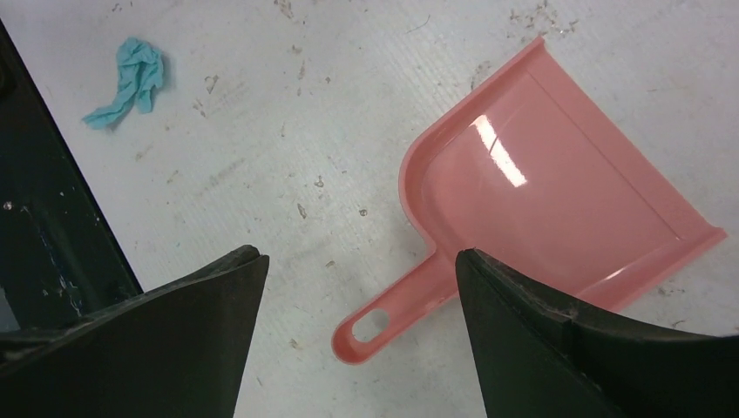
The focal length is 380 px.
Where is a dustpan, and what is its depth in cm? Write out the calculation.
Location: (532, 186)
Edges: (360, 362), (627, 140)
Span in pixels = √((627 − 360)² + (362 − 140)²) = 347 px
True span ≈ 19.6 cm
Depth = focal length × true span ÷ span in pixels = 380 × 19.6 ÷ 347 = 21.5 cm
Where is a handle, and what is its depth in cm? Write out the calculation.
Location: (424, 287)
Edges: (381, 292), (407, 328)
Span in pixels = √((407 − 381)² + (328 − 292)²) = 44 px
True span ≈ 2.4 cm
Depth = focal length × true span ÷ span in pixels = 380 × 2.4 ÷ 44 = 20.7 cm
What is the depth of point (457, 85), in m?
0.237
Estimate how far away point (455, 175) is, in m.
0.238
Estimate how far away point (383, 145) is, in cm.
25.1
